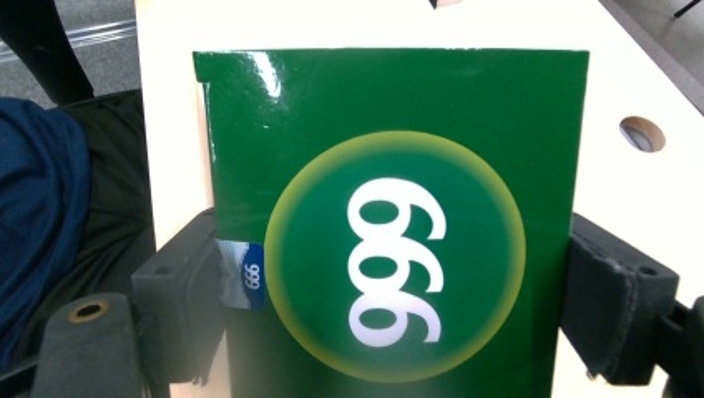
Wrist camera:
1. how far is the spot at pixel <108, 63> from the spot at pixel <243, 352> in real life
Roughly is fine.
156cm.
2. Quick one: depth of the spot at pixel <628, 204>? Roughly is fine.
36cm.
3. Measure how far the spot at pixel <628, 204> and the spot at pixel <485, 156> are from each other. Roughly is fine.
38cm.
4. Compared with the spot at pixel <386, 357>, is the spot at pixel <108, 63> closer to the camera?
No.
5. Check whether the distance from the camera to the spot at pixel <332, 116> is below 4.9cm.
No.
6. I want to know how far the spot at pixel <485, 156> is from the camera. Roughly is fine.
7cm.
